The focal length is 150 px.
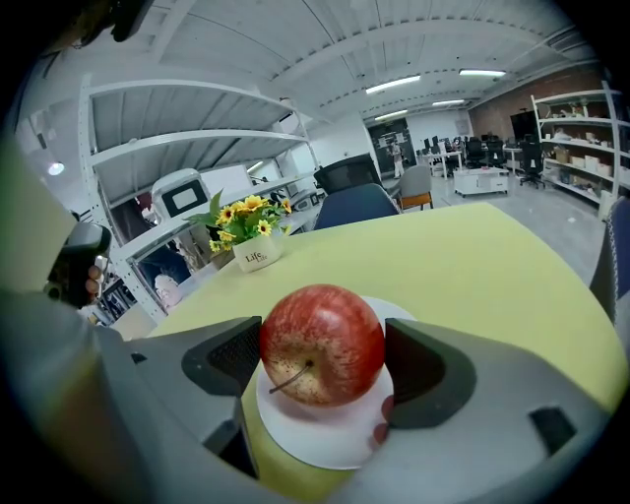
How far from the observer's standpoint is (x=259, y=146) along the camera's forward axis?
3.961ft

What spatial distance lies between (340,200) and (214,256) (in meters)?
0.759

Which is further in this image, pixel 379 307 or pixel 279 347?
pixel 379 307

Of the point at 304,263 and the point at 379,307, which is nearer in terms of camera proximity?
the point at 379,307

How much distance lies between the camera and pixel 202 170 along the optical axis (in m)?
1.075

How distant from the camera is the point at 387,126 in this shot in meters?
4.069

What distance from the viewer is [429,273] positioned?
16.6 centimetres

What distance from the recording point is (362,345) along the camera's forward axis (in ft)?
0.207

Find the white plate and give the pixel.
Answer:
(325, 448)

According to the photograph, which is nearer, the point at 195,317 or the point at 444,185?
the point at 195,317

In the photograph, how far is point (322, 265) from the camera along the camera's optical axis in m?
0.277

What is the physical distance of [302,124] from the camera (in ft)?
5.001

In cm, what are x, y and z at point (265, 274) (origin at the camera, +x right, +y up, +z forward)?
(-12.2, -6.0, 32.3)

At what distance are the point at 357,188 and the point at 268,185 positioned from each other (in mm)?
695

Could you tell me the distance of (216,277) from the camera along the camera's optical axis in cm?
42.7

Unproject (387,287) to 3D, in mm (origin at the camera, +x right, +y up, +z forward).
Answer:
(86, -50, 173)

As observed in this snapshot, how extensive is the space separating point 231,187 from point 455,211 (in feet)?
15.503

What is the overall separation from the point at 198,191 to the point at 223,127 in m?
1.171
